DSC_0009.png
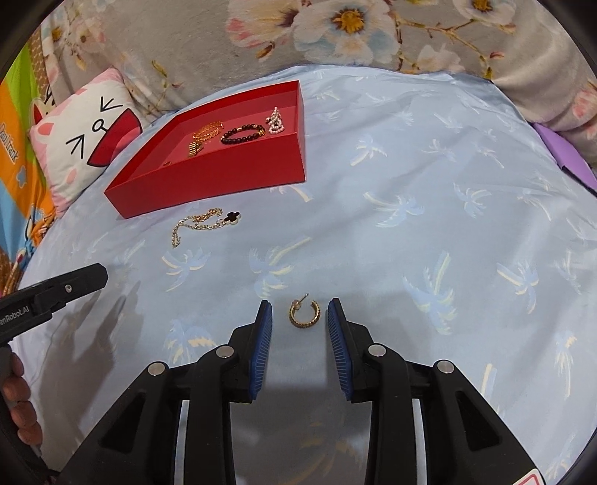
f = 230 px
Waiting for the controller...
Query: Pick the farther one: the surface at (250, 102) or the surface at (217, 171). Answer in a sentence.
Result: Of the surface at (250, 102) and the surface at (217, 171), the camera is farther from the surface at (250, 102).
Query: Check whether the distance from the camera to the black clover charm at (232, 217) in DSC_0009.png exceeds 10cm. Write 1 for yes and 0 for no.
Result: 1
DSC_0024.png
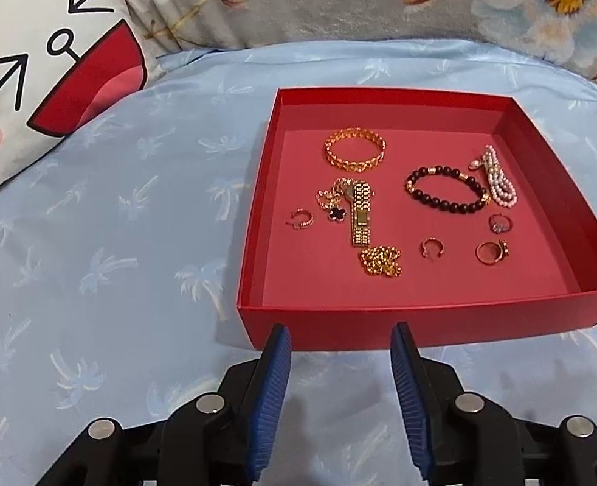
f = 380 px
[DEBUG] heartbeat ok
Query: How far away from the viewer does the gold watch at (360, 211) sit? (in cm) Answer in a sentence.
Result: The estimated depth of the gold watch at (360, 211) from the camera is 28.6cm.
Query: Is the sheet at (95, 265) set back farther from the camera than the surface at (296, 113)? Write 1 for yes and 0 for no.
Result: 0
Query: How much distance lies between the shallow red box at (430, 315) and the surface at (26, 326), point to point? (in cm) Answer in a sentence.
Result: The straight-line distance between the shallow red box at (430, 315) and the surface at (26, 326) is 29.0cm.
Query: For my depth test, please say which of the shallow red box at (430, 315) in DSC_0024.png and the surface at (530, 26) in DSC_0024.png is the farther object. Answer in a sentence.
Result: Of the shallow red box at (430, 315) in DSC_0024.png and the surface at (530, 26) in DSC_0024.png, the more distant from the viewpoint is the surface at (530, 26) in DSC_0024.png.
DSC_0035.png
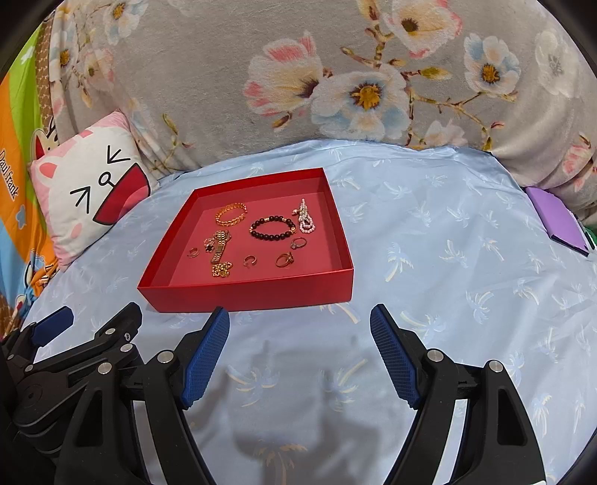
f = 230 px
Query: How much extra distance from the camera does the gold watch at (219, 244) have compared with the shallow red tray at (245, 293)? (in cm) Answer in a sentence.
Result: The extra depth of the gold watch at (219, 244) over the shallow red tray at (245, 293) is 10.8cm.
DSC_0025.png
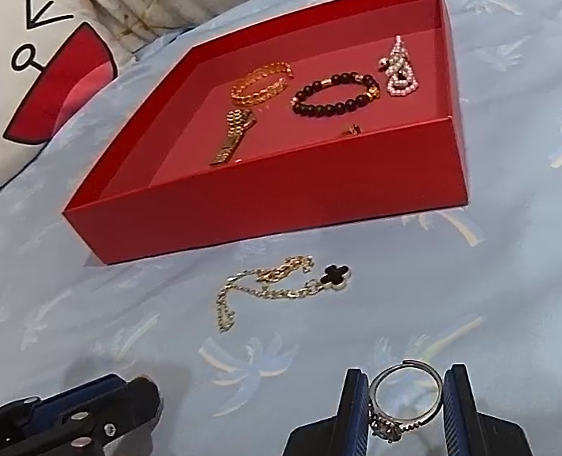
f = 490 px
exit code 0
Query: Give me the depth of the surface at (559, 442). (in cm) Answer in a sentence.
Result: From where the picture was taken, the surface at (559, 442) is about 12.7cm away.
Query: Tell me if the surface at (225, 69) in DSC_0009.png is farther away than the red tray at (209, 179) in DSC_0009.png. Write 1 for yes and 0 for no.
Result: 1
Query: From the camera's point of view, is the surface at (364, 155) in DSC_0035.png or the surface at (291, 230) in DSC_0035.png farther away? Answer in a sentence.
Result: In terms of distance to the camera, between the surface at (291, 230) in DSC_0035.png and the surface at (364, 155) in DSC_0035.png the larger belongs to the surface at (364, 155) in DSC_0035.png.
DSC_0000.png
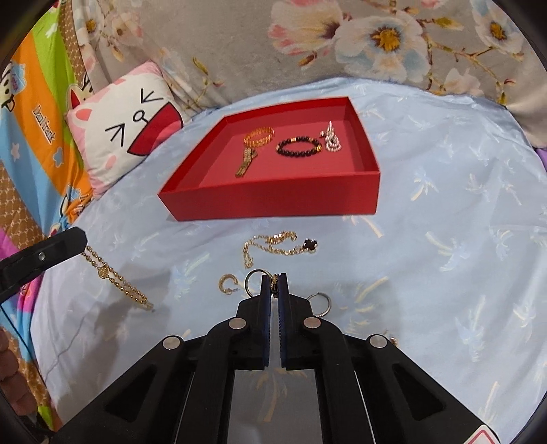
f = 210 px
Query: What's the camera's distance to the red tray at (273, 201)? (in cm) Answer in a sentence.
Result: The red tray at (273, 201) lies at roughly 20.3cm from the camera.
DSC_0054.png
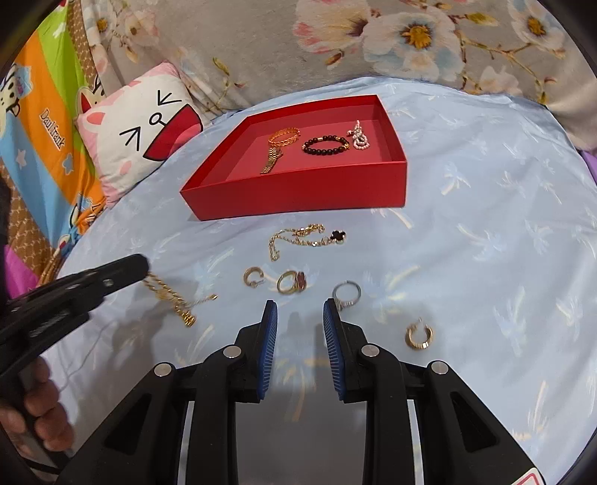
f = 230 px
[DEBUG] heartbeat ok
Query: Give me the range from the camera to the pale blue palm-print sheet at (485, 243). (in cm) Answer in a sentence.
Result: In camera coordinates, the pale blue palm-print sheet at (485, 243) has a depth of 15.2cm.
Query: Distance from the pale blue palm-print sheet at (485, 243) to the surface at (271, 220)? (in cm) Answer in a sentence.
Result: As the crow flies, the surface at (271, 220) to the pale blue palm-print sheet at (485, 243) is 20.8cm.
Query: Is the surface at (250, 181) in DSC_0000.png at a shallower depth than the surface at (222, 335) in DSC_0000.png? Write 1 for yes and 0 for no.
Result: 0
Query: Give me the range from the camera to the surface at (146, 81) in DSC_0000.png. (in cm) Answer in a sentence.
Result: As far as I can tell, the surface at (146, 81) in DSC_0000.png is 43.3cm from the camera.
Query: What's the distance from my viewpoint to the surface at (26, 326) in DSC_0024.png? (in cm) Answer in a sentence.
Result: The distance from the camera to the surface at (26, 326) in DSC_0024.png is 23.3cm.
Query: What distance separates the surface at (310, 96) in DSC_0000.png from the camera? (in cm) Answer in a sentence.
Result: The surface at (310, 96) in DSC_0000.png sits 38.5cm from the camera.
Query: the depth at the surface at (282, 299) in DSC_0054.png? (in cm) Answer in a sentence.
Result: The surface at (282, 299) in DSC_0054.png lies at roughly 17.4cm from the camera.
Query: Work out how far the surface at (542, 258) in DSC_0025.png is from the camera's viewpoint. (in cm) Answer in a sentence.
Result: The surface at (542, 258) in DSC_0025.png lies at roughly 18.4cm from the camera.
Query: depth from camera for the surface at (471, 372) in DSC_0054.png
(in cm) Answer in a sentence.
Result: The surface at (471, 372) in DSC_0054.png sits 10.0cm from the camera.
